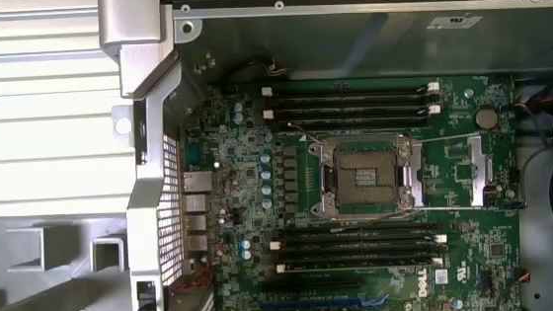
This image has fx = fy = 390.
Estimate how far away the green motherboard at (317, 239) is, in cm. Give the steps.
Actual size ≈ 29.3 cm
Opposite edges: (206, 242), (518, 235)
Apparent size = √((518 − 206)² + (242 − 235)²) = 312 px
Distance = focal length × actual size ÷ apparent size = 390 × 29.3 ÷ 312 = 36.6 cm
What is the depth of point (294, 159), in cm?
35.7
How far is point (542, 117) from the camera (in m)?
0.38
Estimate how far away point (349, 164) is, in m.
0.36
